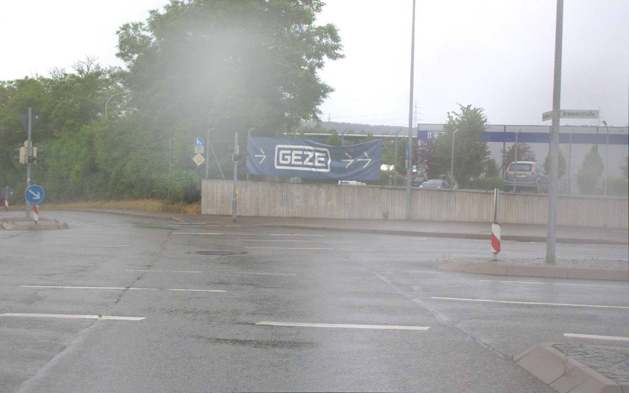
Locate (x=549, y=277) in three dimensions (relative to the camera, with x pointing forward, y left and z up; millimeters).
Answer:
(18481, -3897, -1384)

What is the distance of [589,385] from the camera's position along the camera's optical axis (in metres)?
7.86

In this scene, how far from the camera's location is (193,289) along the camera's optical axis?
51.0 feet

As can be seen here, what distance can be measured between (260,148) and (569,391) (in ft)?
124

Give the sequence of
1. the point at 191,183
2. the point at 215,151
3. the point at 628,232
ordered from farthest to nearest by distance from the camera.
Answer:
the point at 191,183, the point at 215,151, the point at 628,232

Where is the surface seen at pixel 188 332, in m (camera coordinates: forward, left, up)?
(11.20, 1.23, -1.39)

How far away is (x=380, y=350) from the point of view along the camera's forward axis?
10.00m

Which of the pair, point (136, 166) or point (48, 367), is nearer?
point (48, 367)

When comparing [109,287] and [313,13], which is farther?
[313,13]

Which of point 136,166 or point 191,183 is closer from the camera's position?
point 191,183

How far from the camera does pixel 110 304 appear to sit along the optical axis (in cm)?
1359

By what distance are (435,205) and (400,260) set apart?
17666 mm

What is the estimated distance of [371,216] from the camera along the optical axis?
41.1 metres

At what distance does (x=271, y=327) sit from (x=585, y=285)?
287 inches

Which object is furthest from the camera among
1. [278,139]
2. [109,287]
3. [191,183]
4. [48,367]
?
[191,183]

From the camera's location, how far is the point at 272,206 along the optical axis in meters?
44.6

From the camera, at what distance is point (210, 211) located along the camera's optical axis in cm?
4718

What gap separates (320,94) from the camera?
4928 centimetres

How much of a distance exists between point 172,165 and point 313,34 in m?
14.3

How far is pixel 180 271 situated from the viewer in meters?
18.6

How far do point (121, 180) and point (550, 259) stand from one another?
5296 centimetres

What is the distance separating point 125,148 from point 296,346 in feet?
210

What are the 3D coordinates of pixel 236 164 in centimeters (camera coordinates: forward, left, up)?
(4863, 329, 119)
